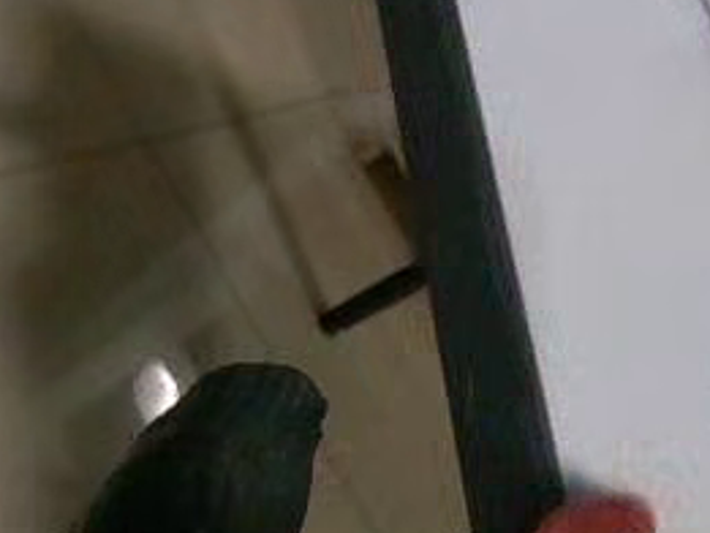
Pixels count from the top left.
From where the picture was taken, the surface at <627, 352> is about 6.8 inches away.
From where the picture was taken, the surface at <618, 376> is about 6.6 inches away.
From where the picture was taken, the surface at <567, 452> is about 5.9 inches away.
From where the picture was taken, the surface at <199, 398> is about 3.7 inches away.
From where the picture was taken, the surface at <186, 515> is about 2.9 inches away.
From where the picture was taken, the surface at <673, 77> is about 9.4 inches away.
